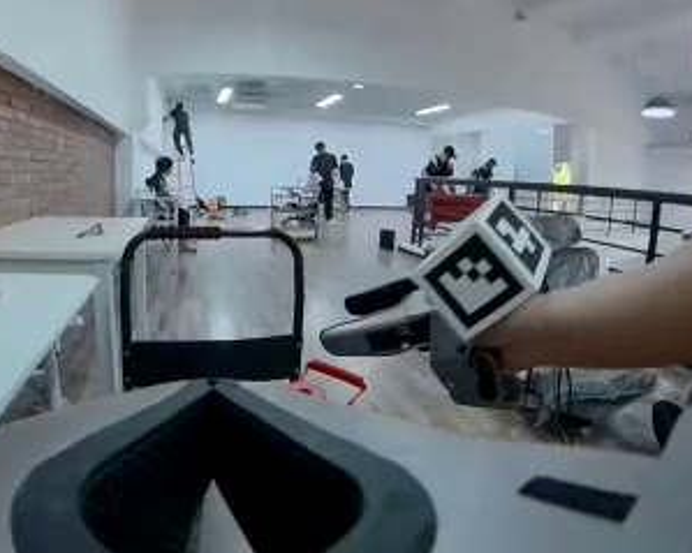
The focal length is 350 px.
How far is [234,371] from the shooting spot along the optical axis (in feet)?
3.045

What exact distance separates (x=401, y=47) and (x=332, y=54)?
92.1cm

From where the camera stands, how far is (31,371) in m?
0.306

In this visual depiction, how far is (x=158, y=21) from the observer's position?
2.514m

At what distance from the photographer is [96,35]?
57.52 inches

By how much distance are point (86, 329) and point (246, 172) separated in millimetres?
3730

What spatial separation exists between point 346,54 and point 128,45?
236.1cm

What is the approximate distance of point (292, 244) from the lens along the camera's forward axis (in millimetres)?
964

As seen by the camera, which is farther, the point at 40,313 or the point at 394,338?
the point at 40,313

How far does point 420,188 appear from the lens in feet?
14.505

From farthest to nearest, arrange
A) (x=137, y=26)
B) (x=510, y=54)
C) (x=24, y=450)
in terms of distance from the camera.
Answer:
(x=510, y=54) > (x=137, y=26) > (x=24, y=450)

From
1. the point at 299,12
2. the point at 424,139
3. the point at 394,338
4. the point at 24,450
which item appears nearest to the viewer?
the point at 24,450

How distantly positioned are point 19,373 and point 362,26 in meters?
4.378

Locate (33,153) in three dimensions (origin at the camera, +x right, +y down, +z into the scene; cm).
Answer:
(-143.1, -55.8, 111.0)

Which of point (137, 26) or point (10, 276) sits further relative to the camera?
point (137, 26)

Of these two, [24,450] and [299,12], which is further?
[299,12]

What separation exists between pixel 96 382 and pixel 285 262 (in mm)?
2607

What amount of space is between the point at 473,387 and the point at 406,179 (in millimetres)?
5779

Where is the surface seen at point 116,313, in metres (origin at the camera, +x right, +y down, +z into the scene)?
(-0.632, 0.130, 0.847)

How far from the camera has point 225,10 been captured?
278.2 centimetres

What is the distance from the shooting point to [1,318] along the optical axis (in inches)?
14.47

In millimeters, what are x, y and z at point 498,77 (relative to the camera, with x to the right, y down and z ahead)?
(2248, -2532, 4471)

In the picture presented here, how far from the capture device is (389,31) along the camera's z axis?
11.947 feet
